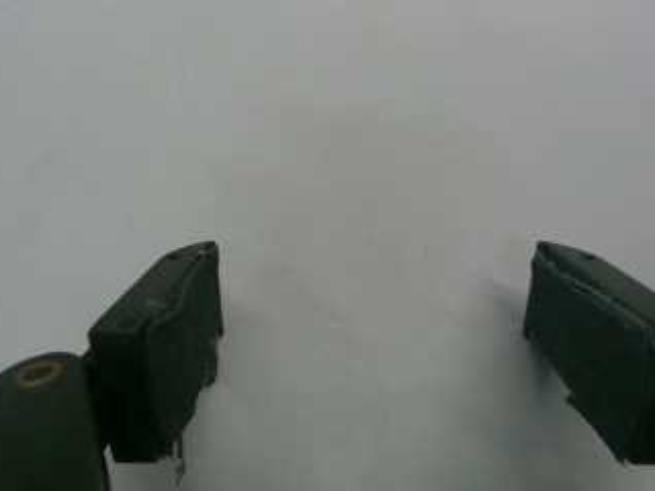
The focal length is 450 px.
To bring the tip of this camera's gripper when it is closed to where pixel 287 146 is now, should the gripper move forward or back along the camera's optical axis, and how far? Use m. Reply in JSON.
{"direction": "forward", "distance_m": 0.042}

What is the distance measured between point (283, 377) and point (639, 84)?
0.179 meters

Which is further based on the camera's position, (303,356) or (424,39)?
(424,39)

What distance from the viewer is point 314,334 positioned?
12.7 centimetres

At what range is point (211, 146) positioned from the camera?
0.153 metres

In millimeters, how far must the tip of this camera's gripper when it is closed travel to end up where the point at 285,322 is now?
33

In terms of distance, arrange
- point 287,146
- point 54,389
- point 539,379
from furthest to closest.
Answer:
point 287,146, point 539,379, point 54,389

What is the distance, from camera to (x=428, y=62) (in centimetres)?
17.7

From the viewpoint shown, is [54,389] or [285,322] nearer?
[54,389]

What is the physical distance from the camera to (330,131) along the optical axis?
6.21 inches

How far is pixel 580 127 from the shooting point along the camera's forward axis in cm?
16.4

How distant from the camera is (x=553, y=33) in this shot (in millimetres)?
187

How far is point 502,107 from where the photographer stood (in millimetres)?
169

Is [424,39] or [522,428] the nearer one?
[522,428]

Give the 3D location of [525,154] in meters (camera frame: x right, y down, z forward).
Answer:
(0.071, -0.033, 0.157)

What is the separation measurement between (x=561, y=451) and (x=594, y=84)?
146 millimetres

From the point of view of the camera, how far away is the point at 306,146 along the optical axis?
155 millimetres

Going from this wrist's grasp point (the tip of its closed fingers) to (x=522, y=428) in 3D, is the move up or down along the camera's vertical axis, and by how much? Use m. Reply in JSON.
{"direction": "down", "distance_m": 0.043}

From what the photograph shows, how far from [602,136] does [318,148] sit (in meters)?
0.106

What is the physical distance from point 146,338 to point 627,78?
202 mm

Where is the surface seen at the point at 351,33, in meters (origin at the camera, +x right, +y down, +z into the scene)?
(0.010, -0.086, 0.179)

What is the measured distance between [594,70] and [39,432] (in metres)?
0.211

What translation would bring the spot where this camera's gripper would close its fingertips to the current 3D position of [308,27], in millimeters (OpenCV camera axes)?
(-19, -95, 67)

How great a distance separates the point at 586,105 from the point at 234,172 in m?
0.136

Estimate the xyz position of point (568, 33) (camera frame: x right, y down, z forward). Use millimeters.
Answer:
(103, -91, 187)

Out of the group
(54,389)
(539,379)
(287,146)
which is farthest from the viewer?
(287,146)

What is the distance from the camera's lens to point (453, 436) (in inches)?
4.75
